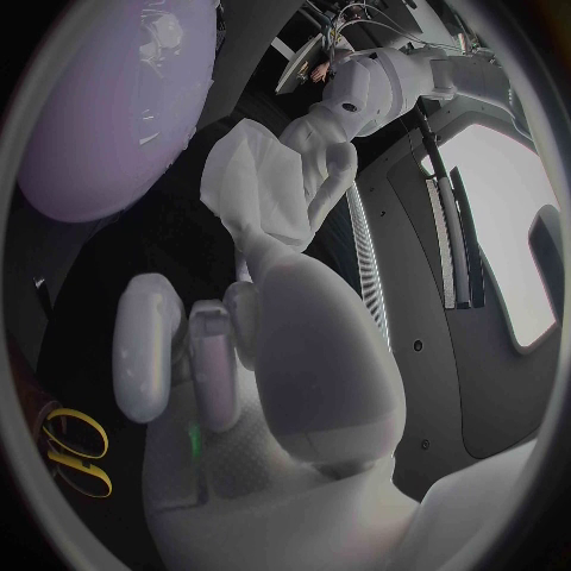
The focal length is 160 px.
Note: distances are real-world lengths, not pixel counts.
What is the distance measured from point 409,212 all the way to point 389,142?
4.408 feet

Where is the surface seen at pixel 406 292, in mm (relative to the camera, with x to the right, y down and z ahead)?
(1159, 54, 1218)

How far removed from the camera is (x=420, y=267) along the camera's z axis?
116.3cm

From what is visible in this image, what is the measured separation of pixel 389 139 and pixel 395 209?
1.275 metres

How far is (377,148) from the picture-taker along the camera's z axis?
6.443 ft

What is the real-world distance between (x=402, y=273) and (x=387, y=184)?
3.674 feet

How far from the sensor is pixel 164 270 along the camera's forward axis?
0.437 meters

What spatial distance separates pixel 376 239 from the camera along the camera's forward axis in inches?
64.72

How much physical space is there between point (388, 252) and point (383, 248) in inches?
3.23

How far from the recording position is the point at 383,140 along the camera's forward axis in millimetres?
1868

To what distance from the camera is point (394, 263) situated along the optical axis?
1.390 meters

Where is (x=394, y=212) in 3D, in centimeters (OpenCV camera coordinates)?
(133.6, -68.7, 154.2)

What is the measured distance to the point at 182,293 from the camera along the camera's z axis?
18.44 inches

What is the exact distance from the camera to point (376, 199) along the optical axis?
1813 millimetres

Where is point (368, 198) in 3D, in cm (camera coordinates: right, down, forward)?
(122.1, -97.8, 193.2)

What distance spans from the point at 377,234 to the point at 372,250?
0.577 feet

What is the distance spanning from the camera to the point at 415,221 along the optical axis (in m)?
1.296
